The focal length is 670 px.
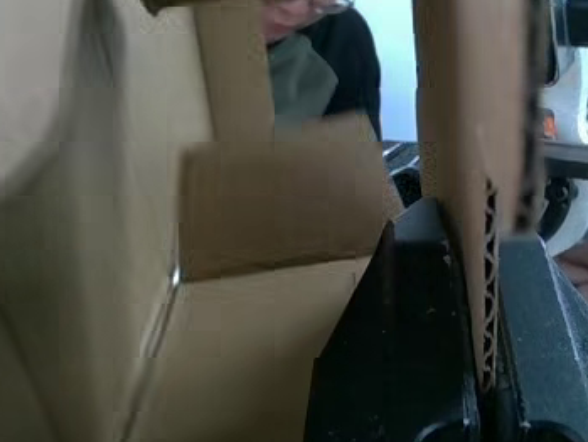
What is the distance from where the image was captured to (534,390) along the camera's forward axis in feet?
0.196

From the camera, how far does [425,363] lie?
0.212 feet

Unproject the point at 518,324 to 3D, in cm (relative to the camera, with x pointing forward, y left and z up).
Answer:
(6.6, -2.3, -1.1)

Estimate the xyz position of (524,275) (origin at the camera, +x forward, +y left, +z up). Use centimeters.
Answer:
(7.2, -2.6, -0.6)

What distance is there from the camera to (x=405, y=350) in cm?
6.6

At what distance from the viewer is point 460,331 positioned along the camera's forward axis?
67mm

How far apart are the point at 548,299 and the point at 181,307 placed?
139mm

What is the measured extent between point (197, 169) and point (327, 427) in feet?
0.620

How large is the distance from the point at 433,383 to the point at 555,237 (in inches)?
10.31

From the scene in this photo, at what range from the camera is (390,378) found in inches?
2.52

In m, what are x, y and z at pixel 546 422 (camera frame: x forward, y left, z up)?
(0.057, -0.022, -0.018)

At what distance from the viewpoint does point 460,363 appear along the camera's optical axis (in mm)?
64

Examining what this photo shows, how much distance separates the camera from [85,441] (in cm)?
12.8

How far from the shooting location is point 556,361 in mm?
62

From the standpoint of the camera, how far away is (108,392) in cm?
14.3

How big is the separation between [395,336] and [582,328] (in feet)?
0.065
